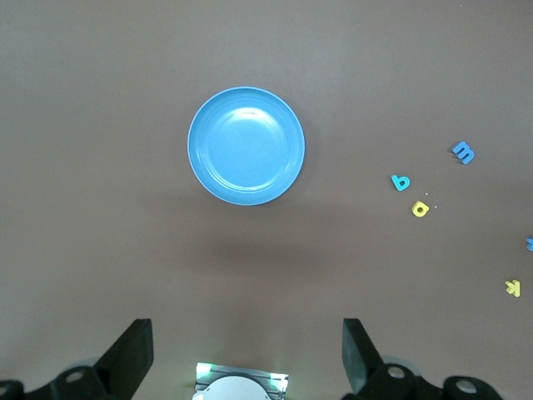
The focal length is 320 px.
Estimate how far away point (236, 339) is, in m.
0.66
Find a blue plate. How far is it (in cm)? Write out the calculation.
Location: (246, 143)
Edge pixels: (246, 87), (246, 205)
Apparent span = 205 − 87 = 118 px
True span ≈ 19.8 cm
Depth = focal length × true span / apparent span = 320 × 19.8 / 118 = 53.7 cm
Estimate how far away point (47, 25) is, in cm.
52.8
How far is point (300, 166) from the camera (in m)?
0.55
